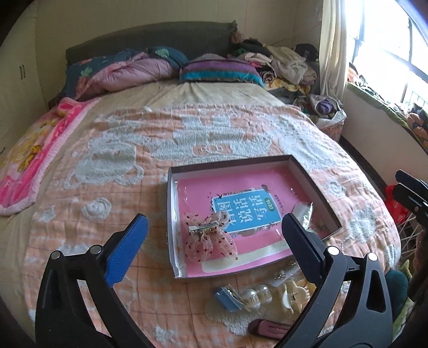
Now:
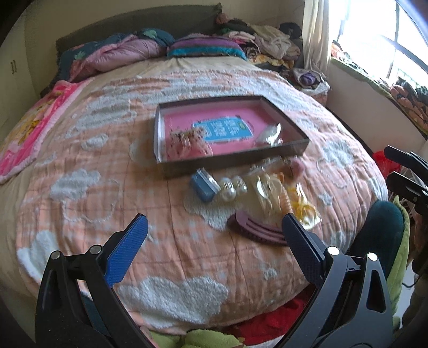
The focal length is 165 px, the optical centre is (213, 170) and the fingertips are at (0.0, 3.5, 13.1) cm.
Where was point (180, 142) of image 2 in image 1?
[199, 241]
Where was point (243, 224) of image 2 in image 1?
[263, 333]
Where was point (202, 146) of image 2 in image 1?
[226, 247]
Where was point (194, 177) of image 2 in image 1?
[217, 293]
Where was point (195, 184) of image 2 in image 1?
[219, 299]
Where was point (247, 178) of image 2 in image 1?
[273, 287]
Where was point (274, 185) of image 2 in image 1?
[300, 294]
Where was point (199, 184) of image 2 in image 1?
[222, 301]
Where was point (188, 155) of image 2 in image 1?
[210, 258]
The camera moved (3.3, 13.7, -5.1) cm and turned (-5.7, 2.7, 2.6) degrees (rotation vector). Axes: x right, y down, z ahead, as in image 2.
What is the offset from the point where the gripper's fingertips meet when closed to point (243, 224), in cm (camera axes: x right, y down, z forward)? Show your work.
Same point in image 1: (263, 333)
Lens distortion: too large to triangulate
Estimated depth ≈ 21.0 cm
Right of the camera ≈ 3.9 cm
Down from the camera ≈ 7.2 cm
Offset = (right, down, depth) - fingertips = (3.9, 7.2, 21.0) - (0.0, 3.5, 13.1) = (3.9, 3.7, 7.9) cm
If I closed now, would that point be between the fingertips? no
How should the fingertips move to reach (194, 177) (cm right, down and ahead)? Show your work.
Same point in image 1: (217, 293)
Lens distortion: too large to triangulate
Estimated depth ≈ 24.0 cm
Right of the camera = (x - centre x) · depth / focal length = (194 - 213) · 24.0 / 165 = -2.8 cm
Down from the camera = (y - centre y) · depth / focal length = (177 - 170) · 24.0 / 165 = 1.0 cm
Offset = (right, down, depth) - fingertips = (-2.8, 1.0, 24.0) - (0.0, 3.5, 13.1) = (-2.8, -2.5, 10.9) cm
If I closed now, would that point be between the fingertips? no
